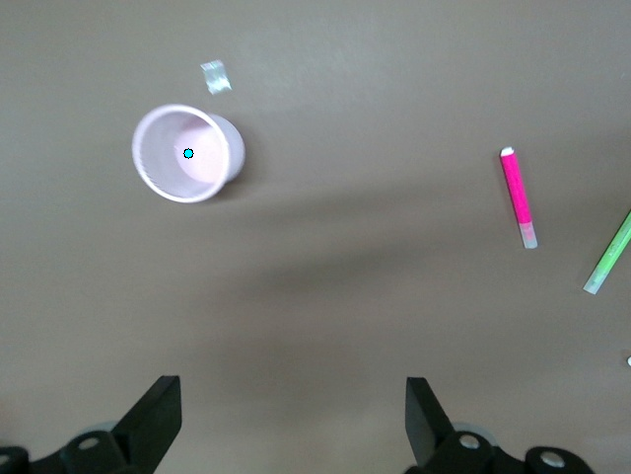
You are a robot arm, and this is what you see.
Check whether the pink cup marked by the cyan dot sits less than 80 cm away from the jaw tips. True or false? True.
